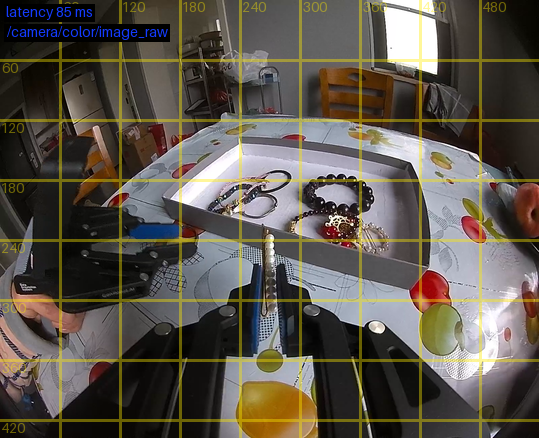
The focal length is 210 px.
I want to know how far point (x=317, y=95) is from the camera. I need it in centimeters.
approximately 106.9 cm
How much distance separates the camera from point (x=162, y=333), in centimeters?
approximately 6.3 cm
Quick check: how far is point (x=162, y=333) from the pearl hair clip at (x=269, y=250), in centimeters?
approximately 8.8 cm
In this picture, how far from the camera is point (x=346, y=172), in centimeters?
approximately 28.9 cm
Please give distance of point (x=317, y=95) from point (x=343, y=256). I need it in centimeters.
approximately 122.9 cm
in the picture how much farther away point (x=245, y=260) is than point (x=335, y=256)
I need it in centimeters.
approximately 3.7 cm
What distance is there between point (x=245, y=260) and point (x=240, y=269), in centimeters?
approximately 1.1 cm
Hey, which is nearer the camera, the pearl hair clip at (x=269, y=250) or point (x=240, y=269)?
the pearl hair clip at (x=269, y=250)
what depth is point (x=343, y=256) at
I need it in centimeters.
approximately 15.8 cm
